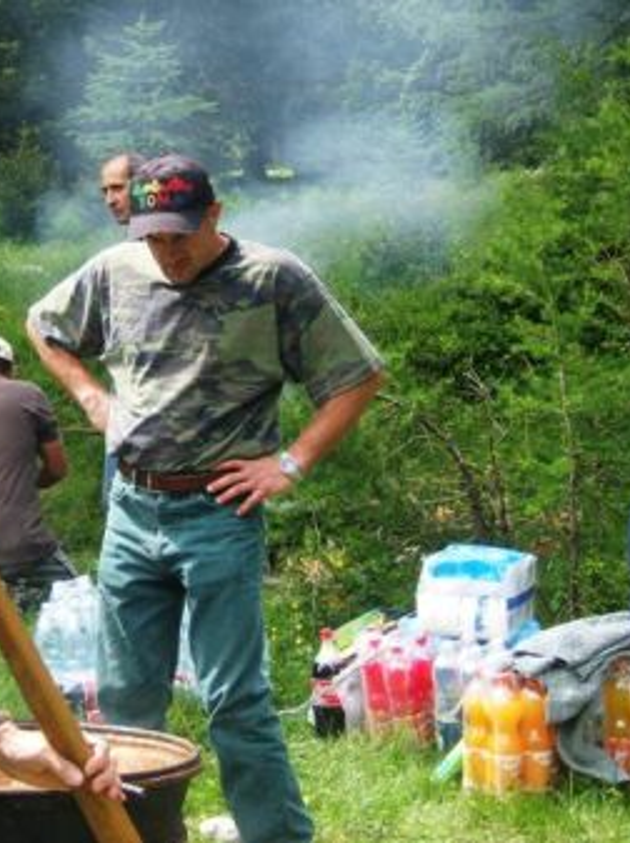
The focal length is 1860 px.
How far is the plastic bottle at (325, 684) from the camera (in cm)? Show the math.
Edges: (322, 628), (331, 737)
Actual span ≈ 39.6 cm
Apparent span = sqrt((331 - 322)^2 + (737 - 628)^2) = 109 px
Depth = focal length * actual span / apparent span = 1860 * 39.6 / 109 = 675.7 cm
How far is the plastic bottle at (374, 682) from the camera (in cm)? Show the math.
Edges: (370, 632), (379, 734)
Actual span ≈ 36.2 cm
Apparent span = sqrt((379 - 370)^2 + (734 - 632)^2) = 102 px
Depth = focal length * actual span / apparent span = 1860 * 36.2 / 102 = 660.1 cm
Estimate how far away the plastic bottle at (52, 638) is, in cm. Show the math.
Edges: (50, 601), (58, 686)
Actual span ≈ 33.1 cm
Apparent span = sqrt((58 - 50)^2 + (686 - 601)^2) = 85 px
Depth = focal length * actual span / apparent span = 1860 * 33.1 / 85 = 724.3 cm
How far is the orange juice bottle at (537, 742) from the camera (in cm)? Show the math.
Edges: (536, 680), (536, 792)
Actual span ≈ 35.8 cm
Apparent span = 792 - 680 = 112 px
Depth = focal length * actual span / apparent span = 1860 * 35.8 / 112 = 594.5 cm
